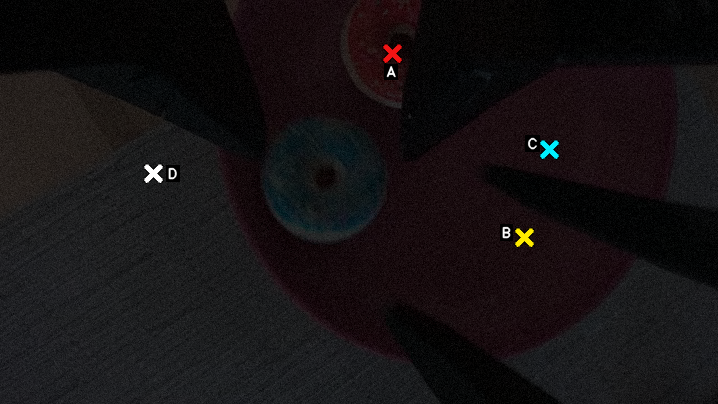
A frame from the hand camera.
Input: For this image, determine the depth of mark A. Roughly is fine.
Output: About 0.14 m.
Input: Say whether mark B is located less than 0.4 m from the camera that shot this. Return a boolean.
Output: True
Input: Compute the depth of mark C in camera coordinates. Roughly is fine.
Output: About 0.18 m.
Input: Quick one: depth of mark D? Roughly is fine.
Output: About 0.15 m.
